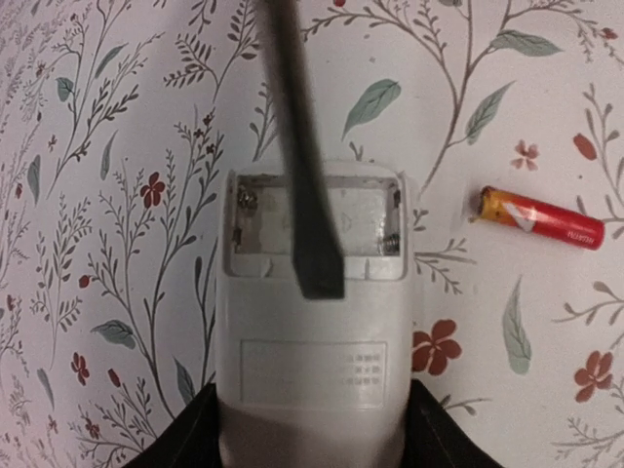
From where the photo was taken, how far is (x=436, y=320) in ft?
0.316

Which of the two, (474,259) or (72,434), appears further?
(72,434)

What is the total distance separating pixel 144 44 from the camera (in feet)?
0.464

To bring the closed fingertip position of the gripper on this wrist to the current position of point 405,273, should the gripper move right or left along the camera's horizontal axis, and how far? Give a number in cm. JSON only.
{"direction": "right", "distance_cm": 2.5}

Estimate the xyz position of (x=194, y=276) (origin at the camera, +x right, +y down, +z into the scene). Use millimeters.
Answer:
(-44, 17, 120)

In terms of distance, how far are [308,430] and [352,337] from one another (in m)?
0.028

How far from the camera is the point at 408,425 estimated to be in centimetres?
7.7

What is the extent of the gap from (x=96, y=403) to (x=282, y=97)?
17.2 centimetres

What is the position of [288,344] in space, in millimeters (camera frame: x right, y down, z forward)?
(-6, 29, 81)

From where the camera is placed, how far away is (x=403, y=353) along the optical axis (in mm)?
81

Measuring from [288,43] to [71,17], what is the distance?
204 mm

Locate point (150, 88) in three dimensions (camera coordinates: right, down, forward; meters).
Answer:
(-0.075, -0.067, 0.136)

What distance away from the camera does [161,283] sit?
0.124 metres

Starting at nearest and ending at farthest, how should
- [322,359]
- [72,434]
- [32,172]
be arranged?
[322,359] < [72,434] < [32,172]

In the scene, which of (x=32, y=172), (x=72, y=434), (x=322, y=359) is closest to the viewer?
(x=322, y=359)

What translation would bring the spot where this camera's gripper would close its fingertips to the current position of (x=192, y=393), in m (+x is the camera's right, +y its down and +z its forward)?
(-0.047, 0.013, 0.023)

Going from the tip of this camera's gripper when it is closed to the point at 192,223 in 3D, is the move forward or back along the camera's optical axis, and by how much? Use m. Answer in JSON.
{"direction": "forward", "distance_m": 0.028}

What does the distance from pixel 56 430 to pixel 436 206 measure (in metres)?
0.247

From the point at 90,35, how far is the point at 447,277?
24.3 cm

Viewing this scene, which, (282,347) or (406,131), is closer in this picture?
(282,347)

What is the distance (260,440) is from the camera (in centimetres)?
7.8

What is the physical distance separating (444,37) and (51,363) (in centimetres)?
25.5

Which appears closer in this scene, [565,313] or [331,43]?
[565,313]

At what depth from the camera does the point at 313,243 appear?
0.089 meters

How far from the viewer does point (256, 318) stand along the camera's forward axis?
0.083 m

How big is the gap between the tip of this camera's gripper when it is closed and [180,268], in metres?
0.068

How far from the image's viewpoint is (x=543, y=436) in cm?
8.1
